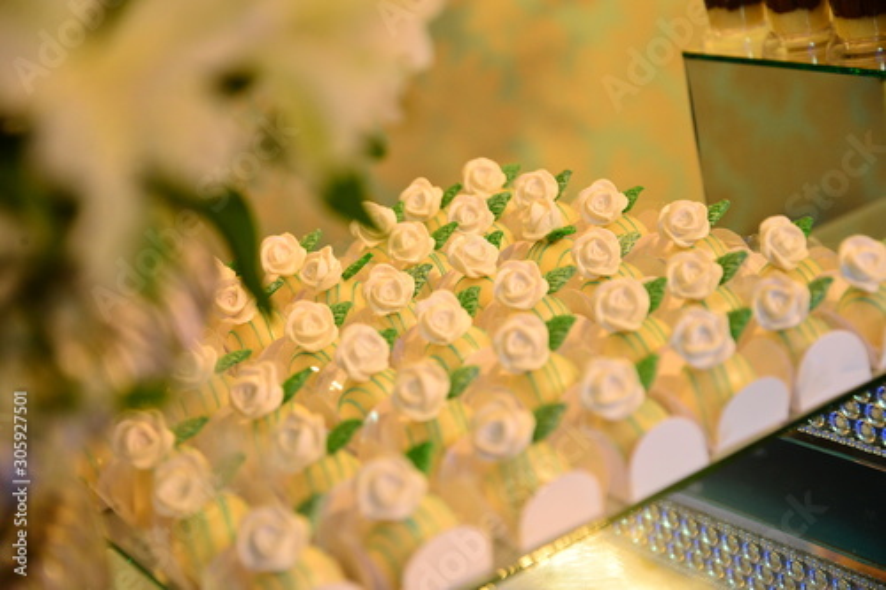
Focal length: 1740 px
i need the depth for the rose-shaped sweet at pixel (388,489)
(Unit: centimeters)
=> 46.4 centimeters.
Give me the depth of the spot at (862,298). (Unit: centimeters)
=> 53.4 centimeters.
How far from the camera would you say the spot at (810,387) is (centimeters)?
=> 51.1 centimeters.
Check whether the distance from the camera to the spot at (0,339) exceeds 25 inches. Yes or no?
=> No.
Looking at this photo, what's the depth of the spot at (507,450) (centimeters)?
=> 47.6 centimeters.
